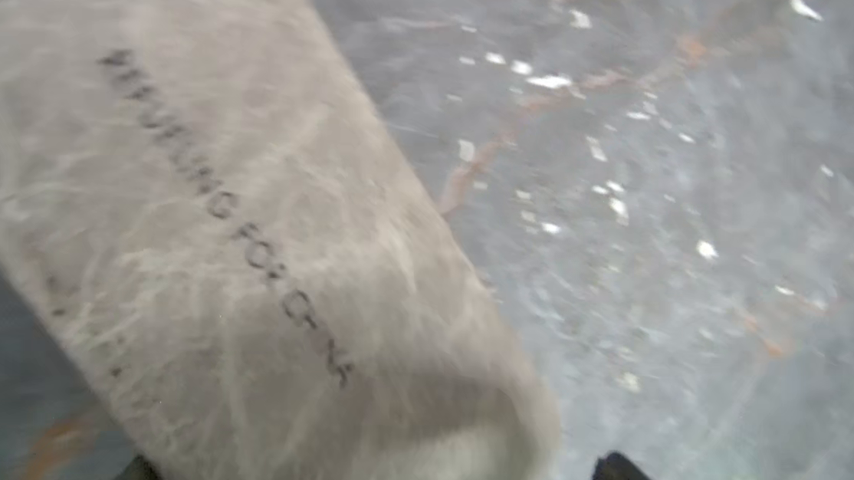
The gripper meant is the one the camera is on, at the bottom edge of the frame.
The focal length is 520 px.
Query: You're looking through the wrist camera. How would you move to aim straight at the eyeglass case at (162, 160) in metres? Number only. Positive means right and down.
Result: -0.04, -0.05
Query: What distance is the eyeglass case at (162, 160) from the camera at in metres? Number only.
Result: 0.10
